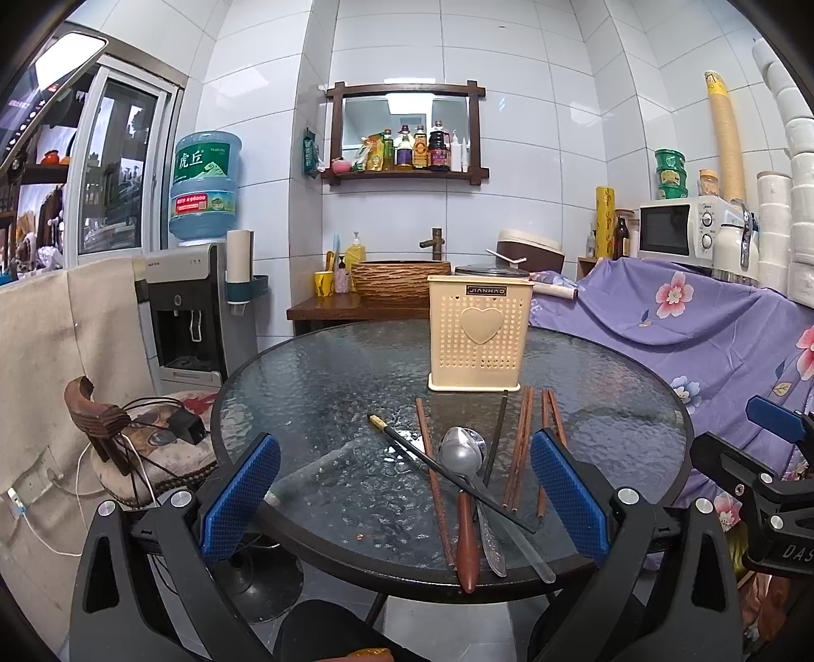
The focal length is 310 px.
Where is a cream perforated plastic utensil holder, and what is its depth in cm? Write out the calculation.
Location: (478, 318)
Edges: (430, 333), (525, 333)
Apparent span = 525 − 430 = 95 px
Actual span ≈ 13.1 cm
Depth = focal length × actual span ÷ apparent span = 310 × 13.1 ÷ 95 = 42.7 cm
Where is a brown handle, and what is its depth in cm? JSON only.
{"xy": [467, 557], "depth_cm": 16.8}
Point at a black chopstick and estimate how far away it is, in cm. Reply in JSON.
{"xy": [374, 419], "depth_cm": 35.0}
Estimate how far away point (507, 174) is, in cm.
130.2
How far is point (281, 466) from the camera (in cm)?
27.2
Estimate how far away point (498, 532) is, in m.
0.198
